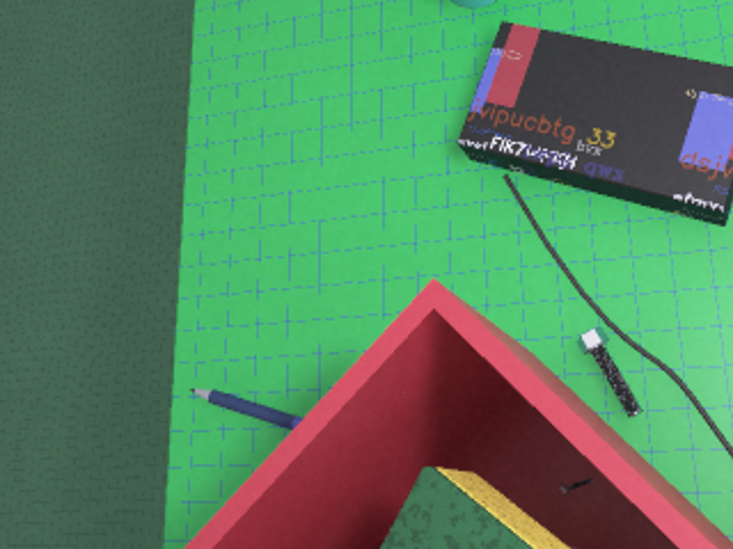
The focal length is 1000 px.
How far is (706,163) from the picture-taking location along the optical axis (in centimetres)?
58.5

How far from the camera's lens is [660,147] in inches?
23.49

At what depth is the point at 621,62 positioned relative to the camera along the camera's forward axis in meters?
0.616

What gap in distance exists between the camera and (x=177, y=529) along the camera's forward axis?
0.692 m

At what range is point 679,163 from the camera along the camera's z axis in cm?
59.1
